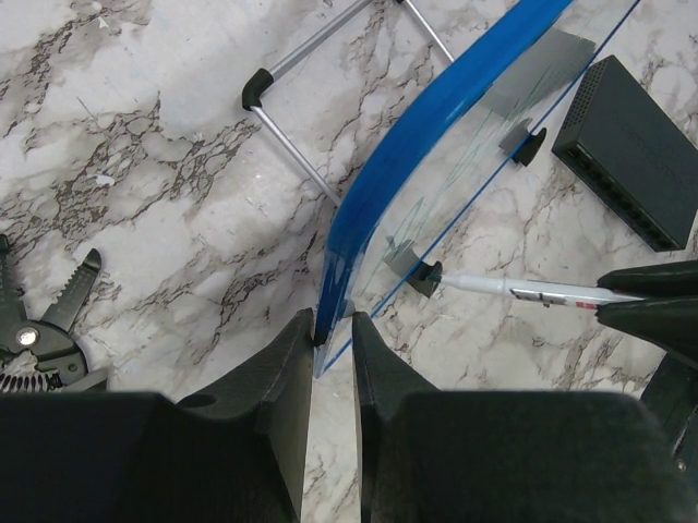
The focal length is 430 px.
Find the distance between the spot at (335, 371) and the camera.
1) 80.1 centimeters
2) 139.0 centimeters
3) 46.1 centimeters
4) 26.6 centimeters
4
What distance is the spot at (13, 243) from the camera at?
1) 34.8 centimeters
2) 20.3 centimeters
2
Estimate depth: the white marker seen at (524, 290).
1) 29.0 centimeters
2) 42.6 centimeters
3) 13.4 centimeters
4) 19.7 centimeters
4
